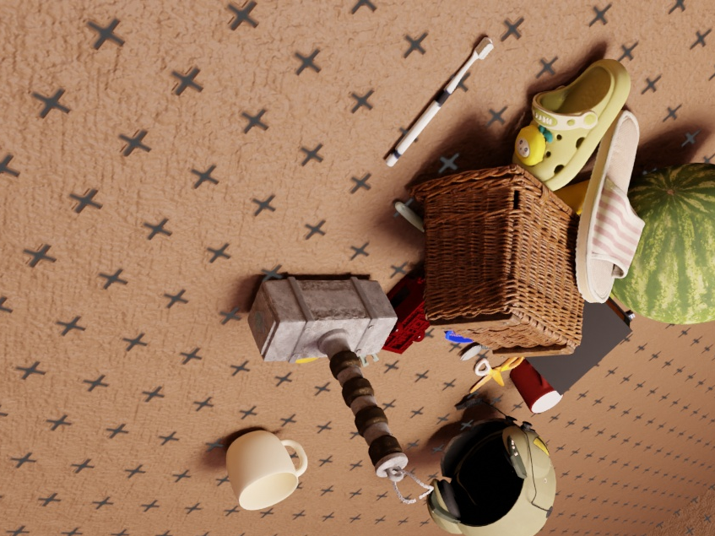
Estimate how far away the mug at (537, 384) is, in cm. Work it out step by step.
Edge pixels: (513, 369), (552, 408)
True size across the line of sight ≈ 10.3 cm
Apparent size = sqrt((552 - 513)^2 + (408 - 369)^2) = 55 px
Focal length ≈ 770 px
Distance from the camera = focal length * true size / apparent size = 770 * 10.3 / 55 = 144.2 cm
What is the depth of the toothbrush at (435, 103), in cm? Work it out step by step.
Edge pixels: (491, 39), (386, 165)
True size across the line of sight ≈ 18.7 cm
Apparent size = sqrt((491 - 386)^2 + (165 - 39)^2) = 164 px
Distance from the camera = focal length * true size / apparent size = 770 * 18.7 / 164 = 87.8 cm
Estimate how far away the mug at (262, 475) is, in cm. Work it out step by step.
Edge pixels: (226, 464), (308, 464)
True size across the line of sight ≈ 12.8 cm
Apparent size = 308 - 226 = 82 px
Distance from the camera = focal length * true size / apparent size = 770 * 12.8 / 82 = 120.2 cm
